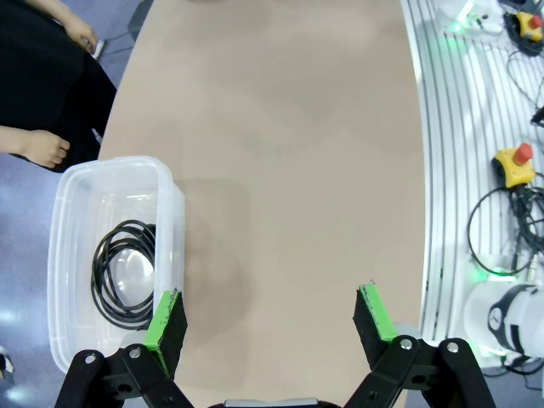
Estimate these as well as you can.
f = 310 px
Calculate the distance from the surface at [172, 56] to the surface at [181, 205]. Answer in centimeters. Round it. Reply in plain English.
Taking depth into account, the surface at [172, 56] and the surface at [181, 205] are 34 cm apart.
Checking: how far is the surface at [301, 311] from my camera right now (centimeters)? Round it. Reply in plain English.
The distance between the lens and the surface at [301, 311] is 43 cm.
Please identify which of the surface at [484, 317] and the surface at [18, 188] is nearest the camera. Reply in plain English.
Of the surface at [18, 188] and the surface at [484, 317], the one nearer the lens is the surface at [484, 317].
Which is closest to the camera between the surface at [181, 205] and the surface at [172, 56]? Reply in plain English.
Of the two, the surface at [181, 205] and the surface at [172, 56], the one nearest the camera is the surface at [181, 205].
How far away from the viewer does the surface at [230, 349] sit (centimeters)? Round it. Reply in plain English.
Seen from the camera, the surface at [230, 349] lies at a depth of 44 cm.
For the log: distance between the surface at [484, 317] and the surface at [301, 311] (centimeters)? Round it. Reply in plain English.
The segment joining the surface at [484, 317] and the surface at [301, 311] has a length of 34 cm.
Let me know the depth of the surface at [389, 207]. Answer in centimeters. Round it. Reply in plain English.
The scene depth at the surface at [389, 207] is 44 cm.
